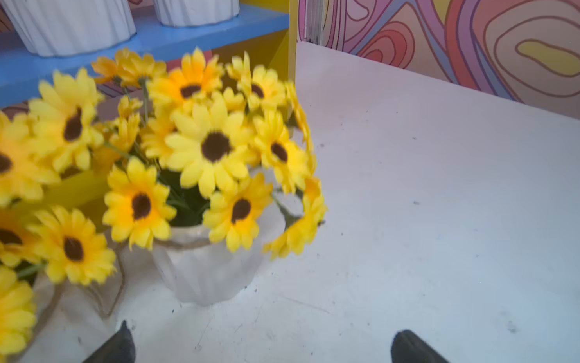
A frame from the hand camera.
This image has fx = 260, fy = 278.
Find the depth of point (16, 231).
about 9.3 cm

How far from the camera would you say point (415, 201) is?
about 29.0 cm

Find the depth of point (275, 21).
about 28.5 cm

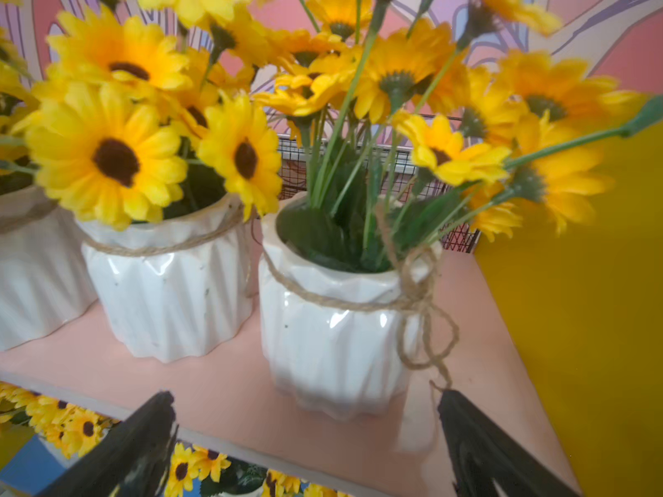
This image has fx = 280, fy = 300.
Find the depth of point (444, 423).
about 9.8 cm

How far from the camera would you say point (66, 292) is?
about 16.2 cm

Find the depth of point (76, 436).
about 22.5 cm

